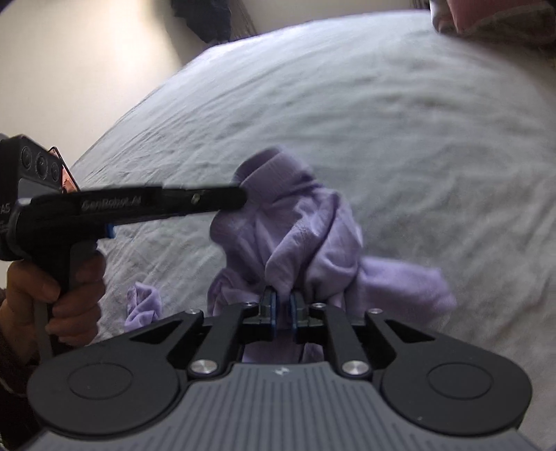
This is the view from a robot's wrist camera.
### What distance is the spot at column 339, row 276 from the camera at? (in m) Leave out the unit.
0.129

### Now find how far the spot at column 162, row 34 is from the spot at column 328, row 45. (in m) Leave out the unit.
2.068

### What's the z-distance of the spot at column 162, row 34 from the camera? (in m) Leave out the unit.
1.697

### Find the depth of the spot at column 328, row 45. (in m) Leave out the unit.
0.631

